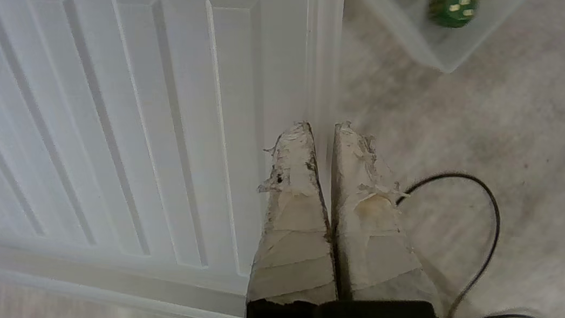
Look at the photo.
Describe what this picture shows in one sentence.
Two worn, tape-wrapped gripper fingers point over a pale surface beside a white grooved panel, with a dark cable and part of a container nearby.
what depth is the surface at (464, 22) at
The camera is 473mm from the surface at (464, 22).
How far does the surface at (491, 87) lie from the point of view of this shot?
544mm or so.
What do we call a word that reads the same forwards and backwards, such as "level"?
It is called a palindrome.
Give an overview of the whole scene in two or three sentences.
A gripper with two tattered, tape-covered fingers reaches up from the bottom of the view. To its left is a white panel with long parallel grooves, and to its right is a mottled grey surface with a dark cable curving across it. A pale translucent container holding something green is partly visible at the top right.
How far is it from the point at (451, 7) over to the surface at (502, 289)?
Roughly 521mm in a straight line.
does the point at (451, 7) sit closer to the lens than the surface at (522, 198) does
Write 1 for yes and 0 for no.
1
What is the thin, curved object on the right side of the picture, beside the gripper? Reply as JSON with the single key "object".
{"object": "black cable"}
